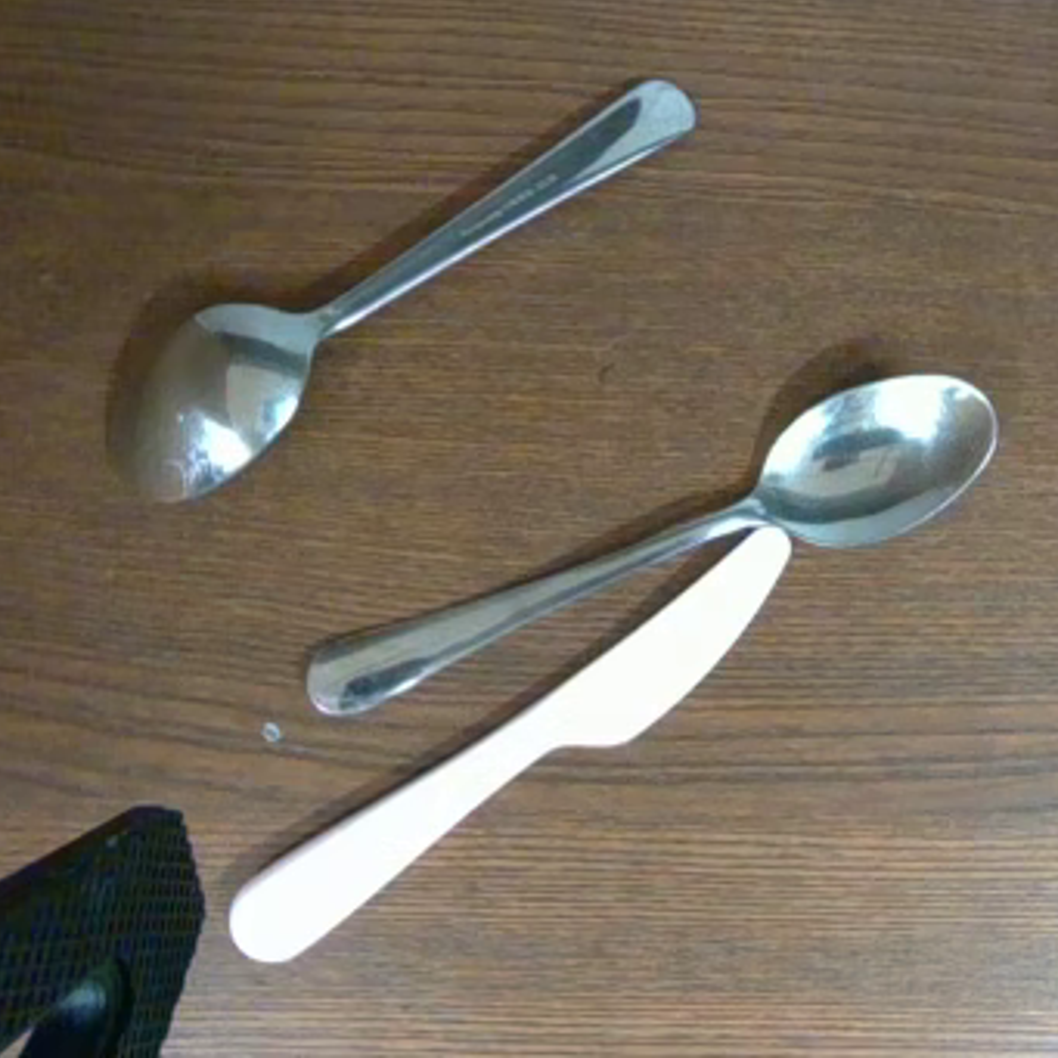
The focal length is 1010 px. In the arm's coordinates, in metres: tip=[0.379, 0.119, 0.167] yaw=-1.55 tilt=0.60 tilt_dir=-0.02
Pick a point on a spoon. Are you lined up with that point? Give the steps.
Spoon: pixel (885, 448)
Spot straight below the gripper: (656, 720)
Gap right in the image ≈ 0.063 m
Gap up in the image ≈ 0.075 m
Image right, in the arm's axes = (cos(yaw), sin(yaw)) = (cos(-1.55), sin(-1.55)) = (0.021, -1.000)
Image up, in the arm's axes = (-sin(yaw), cos(yaw)) = (1.000, 0.021)
Move = gap right × image right + gap up × image up = 0.063 × (0.021, -1.000) + 0.075 × (1.000, 0.021) = (0.076, -0.061) m
Goal = tip + move = (0.379, 0.119) + (0.076, -0.061) = (0.455, 0.058) m
Length of the move = √(0.076² + (-0.061)²) = 0.097 m
Lined up (within 0.02 m)? 0.097 ≥ 0.02, so no
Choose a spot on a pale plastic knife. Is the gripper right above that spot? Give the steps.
Pale plastic knife: pixel (321, 882)
Spot straight below the gripper: (656, 720)
Gap right in the image ≈ -0.087 m
Gap up in the image ≈ -0.043 m
Image right, in the arm's axes = (cos(yaw), sin(yaw)) = (cos(-1.55), sin(-1.55)) = (0.021, -1.000)
Image up, in the arm's axes = (-sin(yaw), cos(yaw)) = (1.000, 0.021)
Move = gap right × image right + gap up × image up = -0.087 × (0.021, -1.000) + (-0.043) × (1.000, 0.021) = (-0.045, 0.086) m
Goal = tip + move = (0.379, 0.119) + (-0.045, 0.086) = (0.334, 0.205) m
Length of the move = √((-0.045)² + 0.086²) = 0.097 m
Lined up (within 0.02 m)? 0.097 ≥ 0.02, so no
